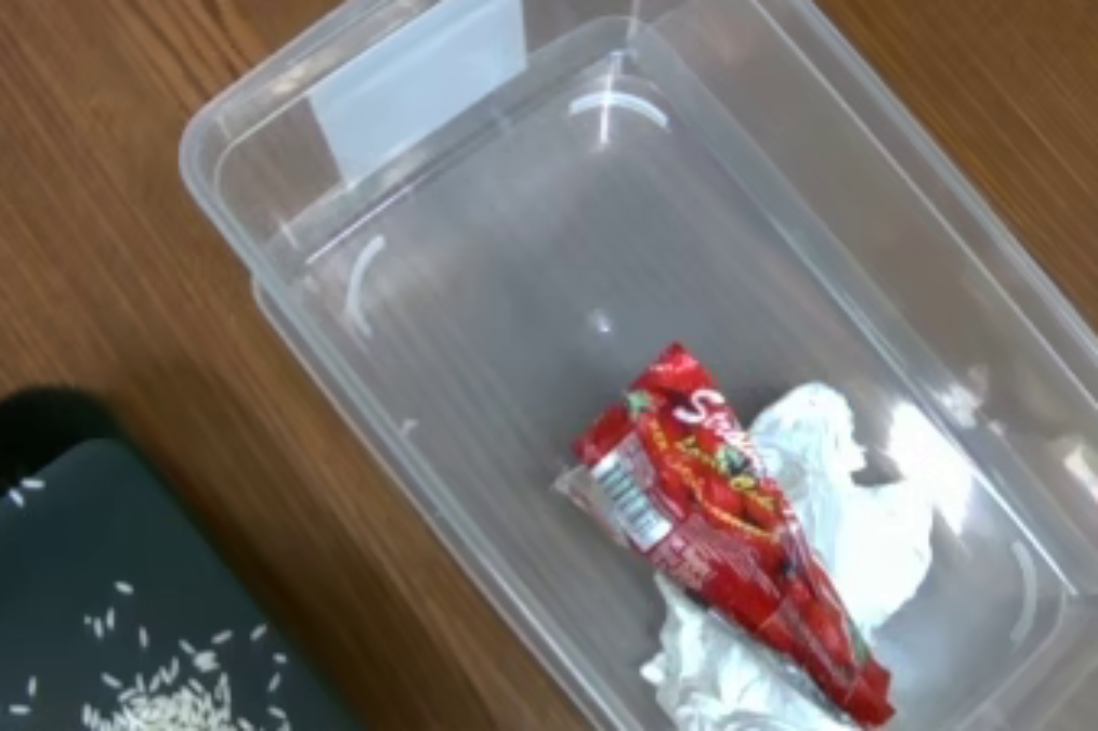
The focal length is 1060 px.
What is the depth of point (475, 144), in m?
0.407
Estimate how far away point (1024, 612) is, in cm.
41.7
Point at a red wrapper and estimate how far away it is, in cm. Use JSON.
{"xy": [674, 482], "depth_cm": 33.8}
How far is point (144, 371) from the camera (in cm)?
38.3
